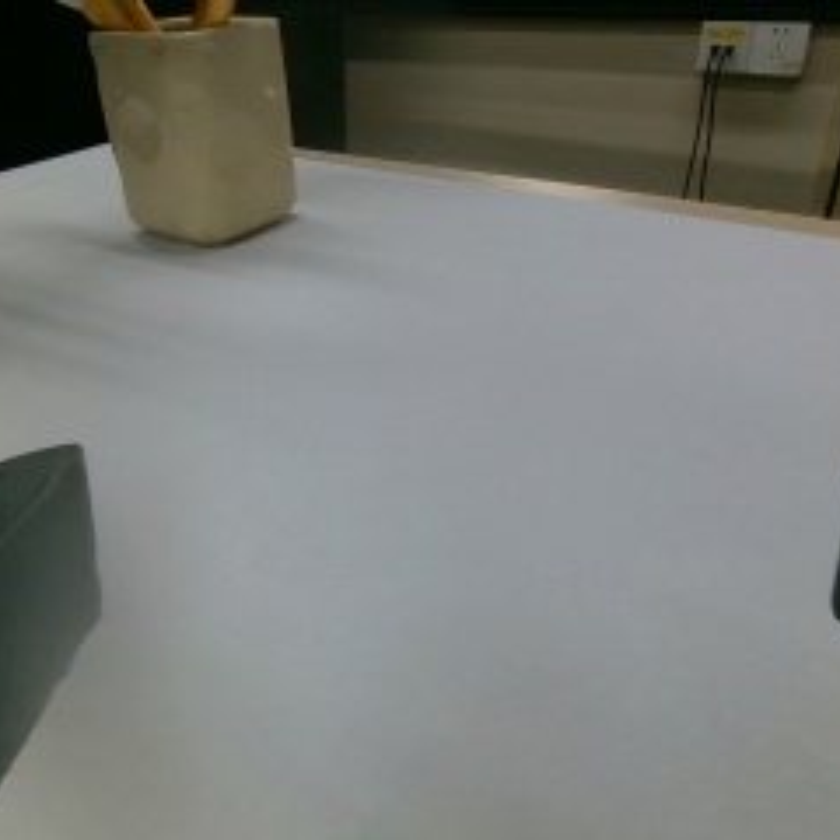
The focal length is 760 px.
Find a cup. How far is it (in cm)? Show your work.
Position in the image: (194, 124)
Endpoints: (107, 128), (287, 105)
Size in the image = sqrt((287 - 107)^2 + (128 - 105)^2) = 181 px
Real size: about 9.9 cm
Distance from the camera = focal length * real size / size in the image = 760 * 9.9 / 181 = 41.6 cm
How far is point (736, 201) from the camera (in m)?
1.40
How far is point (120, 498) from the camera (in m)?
0.23
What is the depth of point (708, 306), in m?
0.33
